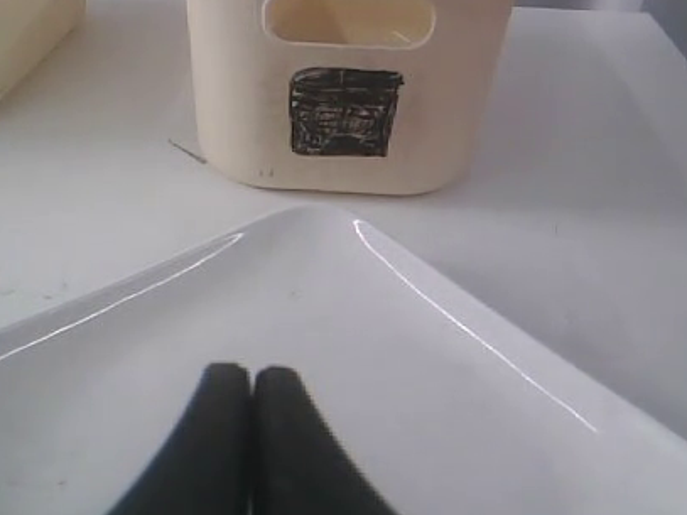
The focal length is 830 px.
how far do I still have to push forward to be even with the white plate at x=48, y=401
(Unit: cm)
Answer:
19.0
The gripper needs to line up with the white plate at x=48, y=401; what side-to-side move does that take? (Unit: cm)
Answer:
7.9 to the left
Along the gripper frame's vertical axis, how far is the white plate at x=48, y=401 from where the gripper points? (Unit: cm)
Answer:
12.5 down
